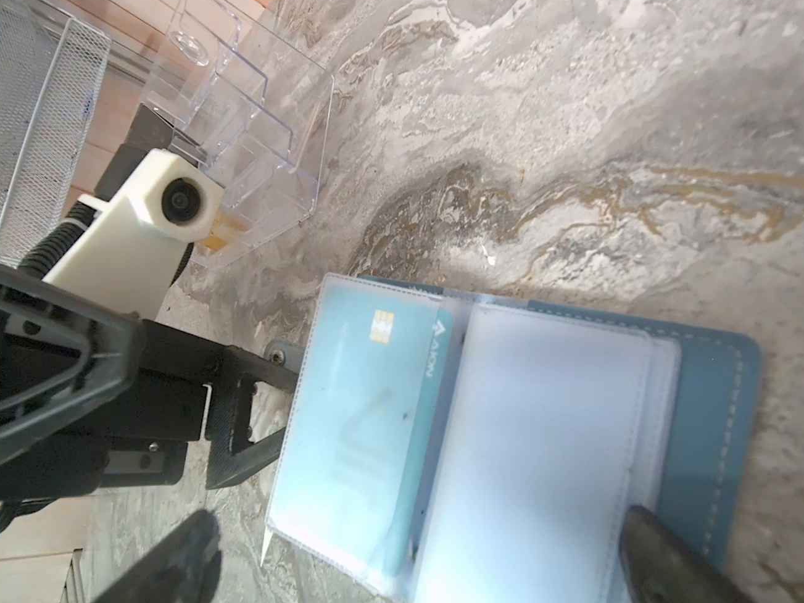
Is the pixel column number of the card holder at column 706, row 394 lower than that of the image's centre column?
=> No.
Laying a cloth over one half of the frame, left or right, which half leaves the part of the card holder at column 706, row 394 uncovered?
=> Left.
